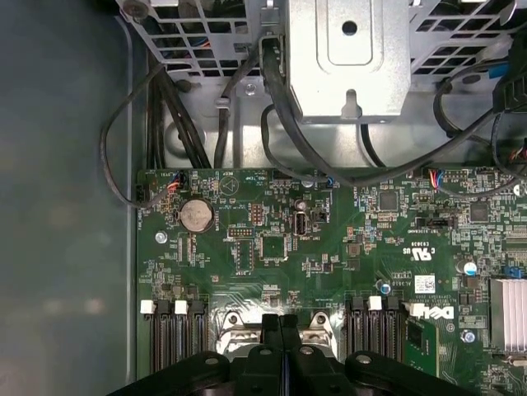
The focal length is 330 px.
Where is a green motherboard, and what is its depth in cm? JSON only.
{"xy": [384, 268], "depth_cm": 20.7}
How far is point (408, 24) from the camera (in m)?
0.13
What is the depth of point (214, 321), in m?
0.21
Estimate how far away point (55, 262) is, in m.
0.13
